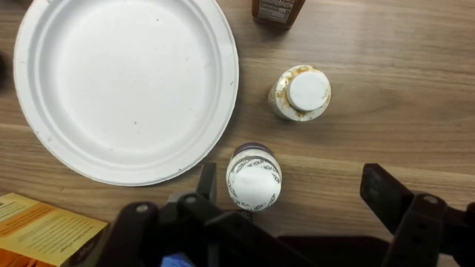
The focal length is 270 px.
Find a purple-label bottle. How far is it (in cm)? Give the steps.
Pixel: (254, 182)
Opposite edges: (225, 177), (281, 177)
Span in pixels = 281 − 225 = 56 px
True span ≈ 4.1 cm
Distance = focal length × true span / span in pixels = 270 × 4.1 / 56 = 19.8 cm
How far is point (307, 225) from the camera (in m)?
0.288
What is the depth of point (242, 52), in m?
0.274
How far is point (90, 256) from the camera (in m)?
0.267
